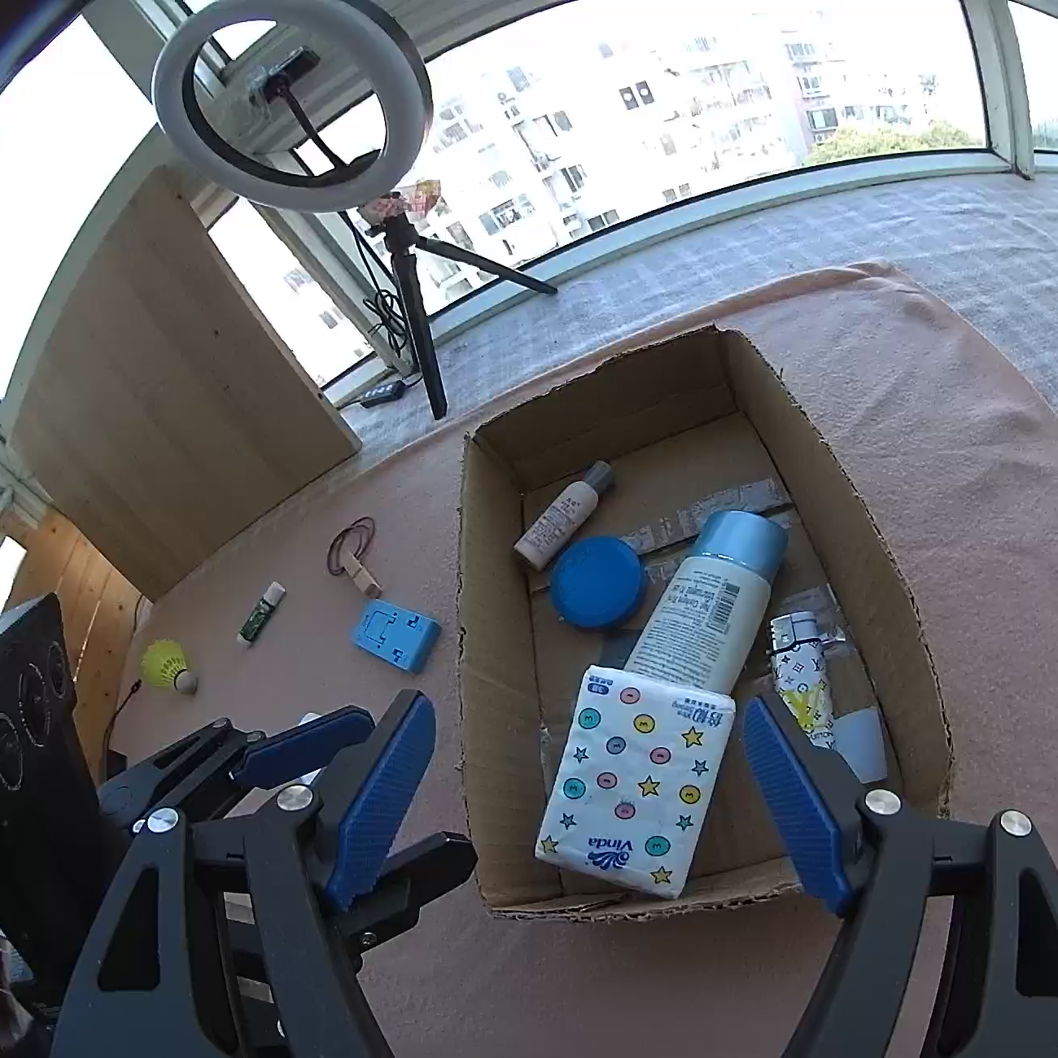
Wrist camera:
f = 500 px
What is the longest measurement of the blue cap at [740, 538]? Reply in plain English. -> It's about 3.9 centimetres long.
I want to know how far the blue cap at [740, 538] is from the camera. Reply in plain English. -> Around 21.6 centimetres.
Along the viewing direction, how far away is the shuttlecock? Reply in plain English. -> 41.0 centimetres.
